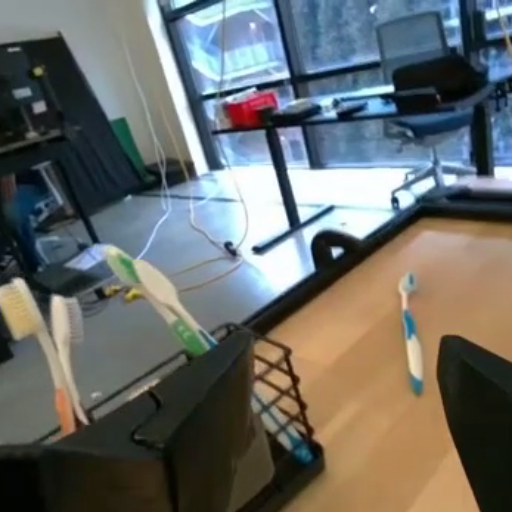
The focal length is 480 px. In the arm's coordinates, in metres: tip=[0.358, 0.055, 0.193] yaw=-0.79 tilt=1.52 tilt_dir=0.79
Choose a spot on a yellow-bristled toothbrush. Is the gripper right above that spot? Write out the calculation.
Yellow-bristled toothbrush: pixel (25, 323)
Spot straight below the gripper: below the image
Gap right in the image ≈ -0.170 m
Gap up in the image ≈ 0.130 m
Image right, in the arm's axes = (cos(yaw), sin(yaw)) = (cos(-0.79), sin(-0.79)) = (0.704, -0.710)
Image up, in the arm's axes = (-sin(yaw), cos(yaw)) = (0.710, 0.704)
Move = gap right × image right + gap up × image up = -0.170 × (0.704, -0.710) + 0.130 × (0.710, 0.704) = (-0.027, 0.212) m
Goal = tip + move = (0.358, 0.055) + (-0.027, 0.212) = (0.331, 0.267) m
Length of the move = √((-0.027)² + 0.212²) = 0.214 m
Lined up (within 0.02 m)? 0.214 ≥ 0.02, so no
